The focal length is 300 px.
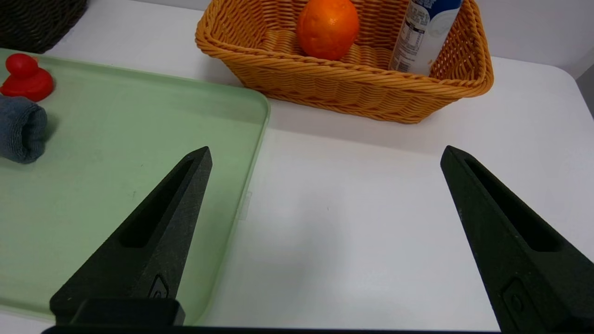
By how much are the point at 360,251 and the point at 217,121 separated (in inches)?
8.23

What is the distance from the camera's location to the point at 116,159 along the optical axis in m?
0.31

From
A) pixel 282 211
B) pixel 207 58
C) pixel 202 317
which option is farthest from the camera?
pixel 207 58

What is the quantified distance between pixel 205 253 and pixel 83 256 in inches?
4.07

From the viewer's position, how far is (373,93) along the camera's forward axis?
30.6cm

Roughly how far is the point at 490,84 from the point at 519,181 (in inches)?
4.79

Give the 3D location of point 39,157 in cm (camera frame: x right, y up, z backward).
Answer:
(-26.6, 1.2, -30.6)

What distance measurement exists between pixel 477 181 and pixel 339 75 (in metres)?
0.20

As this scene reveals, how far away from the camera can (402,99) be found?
305mm

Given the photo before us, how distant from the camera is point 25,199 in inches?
11.09

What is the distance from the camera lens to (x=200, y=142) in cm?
32.6

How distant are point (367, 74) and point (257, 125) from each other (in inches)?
5.32

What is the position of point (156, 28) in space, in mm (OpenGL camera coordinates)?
(-207, 205, -435)

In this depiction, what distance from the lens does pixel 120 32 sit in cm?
42.5

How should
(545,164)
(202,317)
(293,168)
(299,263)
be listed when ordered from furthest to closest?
(545,164) → (293,168) → (299,263) → (202,317)

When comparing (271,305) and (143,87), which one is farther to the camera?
(143,87)

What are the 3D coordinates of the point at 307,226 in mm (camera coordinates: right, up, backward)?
(8, -54, -284)

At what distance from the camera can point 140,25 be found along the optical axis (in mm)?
437

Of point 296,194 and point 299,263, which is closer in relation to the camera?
point 299,263

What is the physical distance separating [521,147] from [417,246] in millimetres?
192

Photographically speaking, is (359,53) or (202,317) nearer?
(202,317)

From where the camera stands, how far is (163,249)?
7.2cm

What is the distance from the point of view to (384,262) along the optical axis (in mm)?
269
